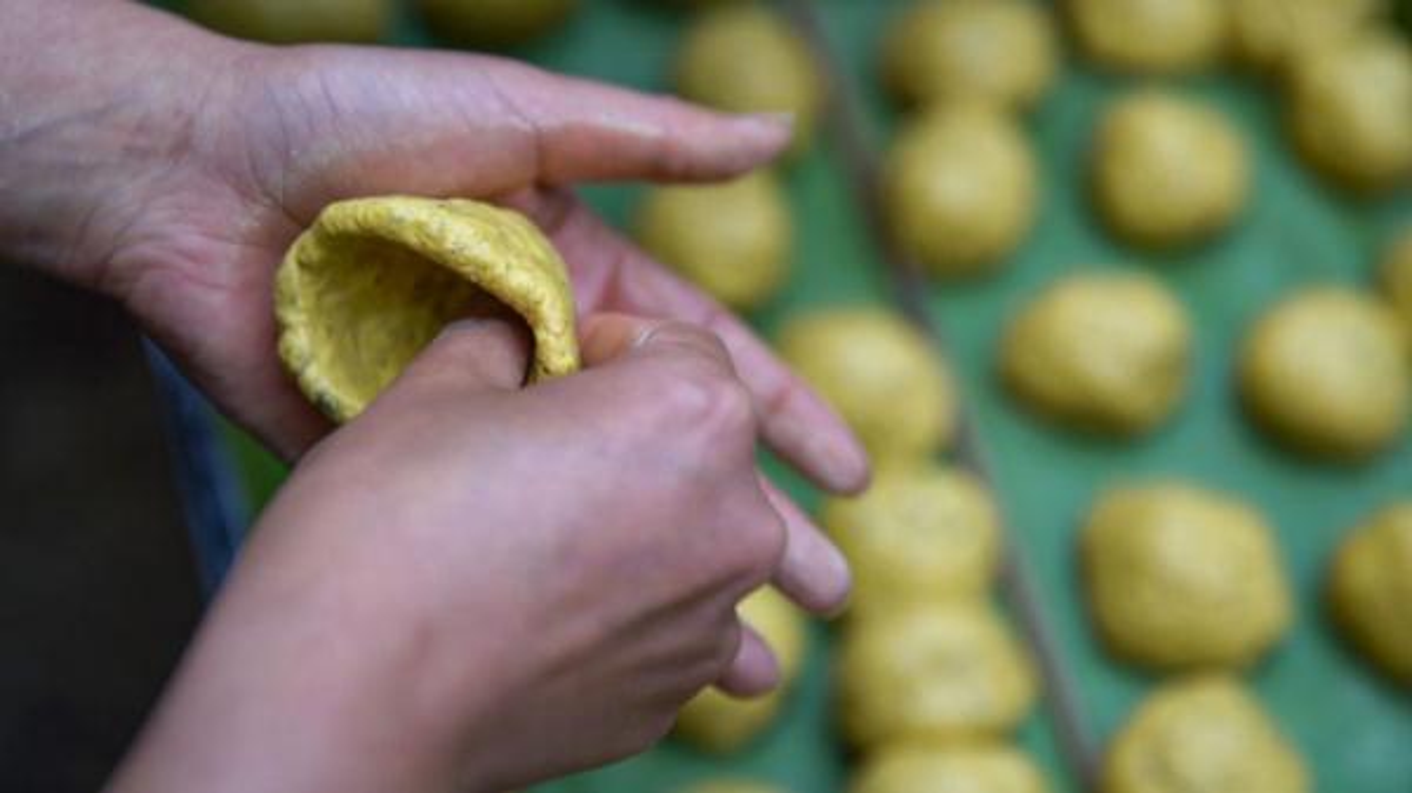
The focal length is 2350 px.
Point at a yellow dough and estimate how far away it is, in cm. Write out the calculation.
Pixel: (410, 292)
Opposite edges: (276, 316), (563, 264)
Apparent size = √((563 - 276)² + (316 - 264)²) = 292 px
Real size ≈ 5.9 cm
Distance = focal length × real size / apparent size = 2350 × 5.9 / 292 = 47.5 cm
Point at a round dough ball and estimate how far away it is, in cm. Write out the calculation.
Pixel: (1182, 577)
Opposite edges: (1086, 525), (1283, 629)
Apparent size = √((1283 - 1086)² + (629 - 525)²) = 223 px
Real size ≈ 6.2 cm
Distance = focal length × real size / apparent size = 2350 × 6.2 / 223 = 65.3 cm
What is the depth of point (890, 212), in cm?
71.4
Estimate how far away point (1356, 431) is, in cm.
68.1
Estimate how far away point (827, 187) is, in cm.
73.4
